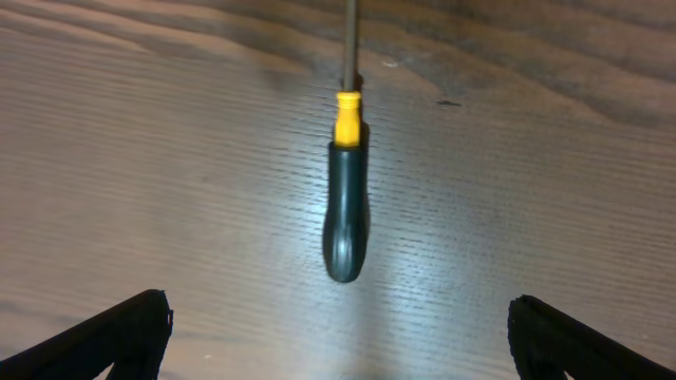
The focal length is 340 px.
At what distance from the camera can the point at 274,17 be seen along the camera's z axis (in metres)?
0.148

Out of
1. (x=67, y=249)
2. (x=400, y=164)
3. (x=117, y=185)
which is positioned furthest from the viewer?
(x=67, y=249)

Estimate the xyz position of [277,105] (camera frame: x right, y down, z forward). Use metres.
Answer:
(-0.031, -0.041, 0.164)

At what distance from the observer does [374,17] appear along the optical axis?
0.144m

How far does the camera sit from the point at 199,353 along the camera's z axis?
0.250 metres

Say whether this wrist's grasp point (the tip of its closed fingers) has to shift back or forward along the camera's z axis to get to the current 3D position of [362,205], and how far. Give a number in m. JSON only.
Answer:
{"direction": "forward", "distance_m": 0.078}

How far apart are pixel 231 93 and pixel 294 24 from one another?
0.044 m

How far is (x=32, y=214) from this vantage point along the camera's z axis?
0.209 metres

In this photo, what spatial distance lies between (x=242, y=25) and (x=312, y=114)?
49mm

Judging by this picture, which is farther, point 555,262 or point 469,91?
point 555,262

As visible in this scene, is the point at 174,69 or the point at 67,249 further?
the point at 67,249

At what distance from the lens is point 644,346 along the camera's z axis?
20.5 centimetres

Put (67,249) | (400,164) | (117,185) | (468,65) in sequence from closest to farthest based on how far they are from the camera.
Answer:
(468,65) → (400,164) → (117,185) → (67,249)

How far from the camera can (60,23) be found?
15.8 cm

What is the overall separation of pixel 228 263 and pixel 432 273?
0.401ft

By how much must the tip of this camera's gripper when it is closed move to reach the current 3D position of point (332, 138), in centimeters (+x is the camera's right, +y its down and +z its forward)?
(-0.3, -5.9, 7.4)

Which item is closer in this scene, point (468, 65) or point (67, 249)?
point (468, 65)

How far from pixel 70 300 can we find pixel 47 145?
119 mm

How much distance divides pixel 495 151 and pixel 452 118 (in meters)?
0.027

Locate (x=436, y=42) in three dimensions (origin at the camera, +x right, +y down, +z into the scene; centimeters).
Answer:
(4.1, -6.3, 14.6)

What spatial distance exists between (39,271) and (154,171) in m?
0.129

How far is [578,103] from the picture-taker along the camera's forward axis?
5.91 inches

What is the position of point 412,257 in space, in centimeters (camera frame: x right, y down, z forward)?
(4.0, 3.8, 19.4)

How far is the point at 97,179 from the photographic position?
0.194 m

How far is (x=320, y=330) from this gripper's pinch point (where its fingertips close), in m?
0.145

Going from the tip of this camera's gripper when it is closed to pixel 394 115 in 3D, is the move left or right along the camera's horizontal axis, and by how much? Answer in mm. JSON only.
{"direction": "right", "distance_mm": 26}

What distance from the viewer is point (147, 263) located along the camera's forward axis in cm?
21.7
